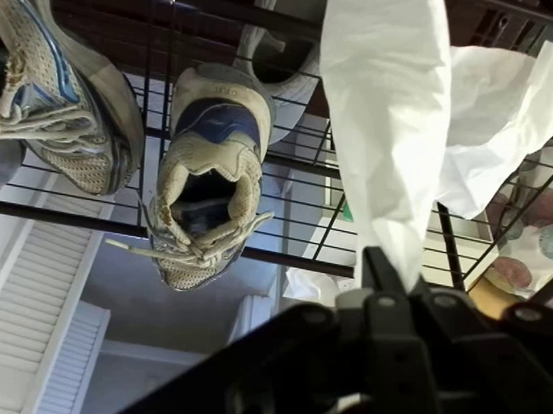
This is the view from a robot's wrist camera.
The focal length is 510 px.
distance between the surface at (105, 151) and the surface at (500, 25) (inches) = 22
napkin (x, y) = (384, 92)
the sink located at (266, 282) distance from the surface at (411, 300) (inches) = Not visible
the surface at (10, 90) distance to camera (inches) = 13
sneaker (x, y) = (214, 189)
